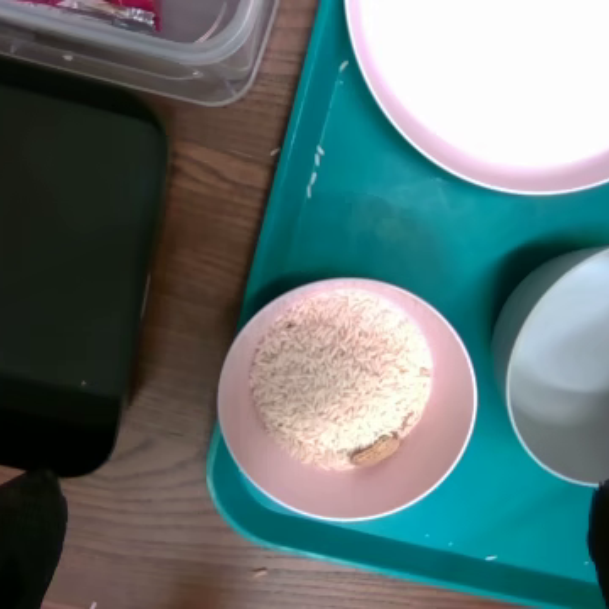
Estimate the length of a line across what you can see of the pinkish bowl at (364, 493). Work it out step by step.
Physical size: about 12.1 cm
Edge pixels: (219, 400), (476, 400)
Size in the image = 476 - 219 = 257 px
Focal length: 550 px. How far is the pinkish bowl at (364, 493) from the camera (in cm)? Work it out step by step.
Distance from the camera = focal length * physical size / size in the image = 550 * 12.1 / 257 = 25.9 cm
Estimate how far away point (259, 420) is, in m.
0.289
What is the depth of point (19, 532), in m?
0.082
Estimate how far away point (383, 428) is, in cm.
29.0
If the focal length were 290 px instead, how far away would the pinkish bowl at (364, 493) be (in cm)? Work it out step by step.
Distance from the camera = focal length * physical size / size in the image = 290 * 12.1 / 257 = 13.7 cm
